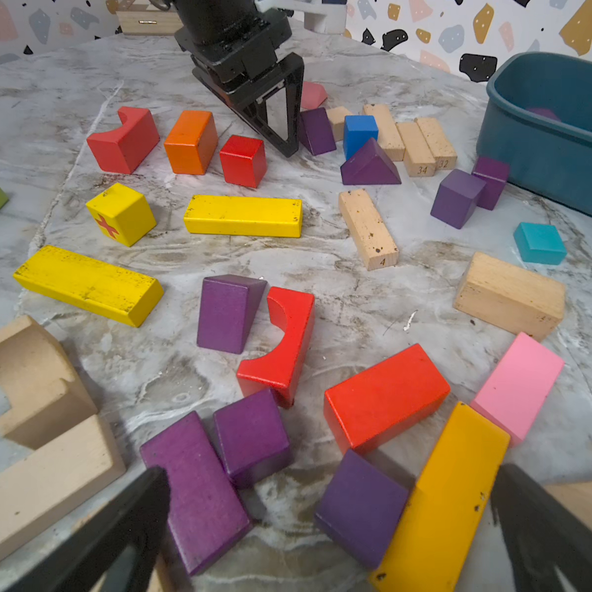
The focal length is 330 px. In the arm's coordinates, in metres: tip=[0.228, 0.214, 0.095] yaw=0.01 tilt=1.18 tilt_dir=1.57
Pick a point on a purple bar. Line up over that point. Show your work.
Purple bar: at (493, 171)
Where the gripper would land: (331, 516)
Error right in the picture ≈ 0.136 m
Error up in the picture ≈ 0.241 m
Picture right, in the arm's axes = (cos(yaw), sin(yaw)) = (cos(0.01), sin(0.01)) = (1.000, 0.010)
Picture up, in the arm's axes = (-sin(yaw), cos(yaw)) = (-0.010, 1.000)
Move = error right × picture right + error up × picture up = 0.136 × (1.000, 0.010) + 0.241 × (-0.010, 1.000) = (0.134, 0.242) m
Target = tip + move = (0.228, 0.214) + (0.134, 0.242) = (0.362, 0.456) m
Length of the move = √(0.134² + 0.242²) = 0.277 m
Lined up already (within 0.02 m)? 0.277 ≥ 0.02, so no
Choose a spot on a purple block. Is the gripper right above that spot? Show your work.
Purple block: at (209, 523)
Where the gripper would land: (331, 516)
Error right in the picture ≈ -0.051 m
Error up in the picture ≈ -0.001 m
Picture right, in the arm's axes = (cos(yaw), sin(yaw)) = (cos(0.01), sin(0.01)) = (1.000, 0.010)
Picture up, in the arm's axes = (-sin(yaw), cos(yaw)) = (-0.010, 1.000)
Move = error right × picture right + error up × picture up = -0.051 × (1.000, 0.010) + (-0.001) × (-0.010, 1.000) = (-0.051, -0.002) m
Target = tip + move = (0.228, 0.214) + (-0.051, -0.002) = (0.177, 0.212) m
Length of the move = √((-0.051)² + (-0.002)²) = 0.051 m
Lined up (within 0.02 m)? 0.051 ≥ 0.02, so no
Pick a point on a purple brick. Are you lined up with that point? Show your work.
Purple brick: at (361, 506)
Where the gripper would land: (331, 516)
Error right in the picture ≈ 0.012 m
Error up in the picture ≈ 0.003 m
Picture right, in the arm's axes = (cos(yaw), sin(yaw)) = (cos(0.01), sin(0.01)) = (1.000, 0.010)
Picture up, in the arm's axes = (-sin(yaw), cos(yaw)) = (-0.010, 1.000)
Move = error right × picture right + error up × picture up = 0.012 × (1.000, 0.010) + 0.003 × (-0.010, 1.000) = (0.012, 0.003) m
Target = tip + move = (0.228, 0.214) + (0.012, 0.003) = (0.240, 0.217) m
Length of the move = √(0.012² + 0.003²) = 0.012 m
Lined up (within 0.02 m)? 0.012 < 0.02, so yes
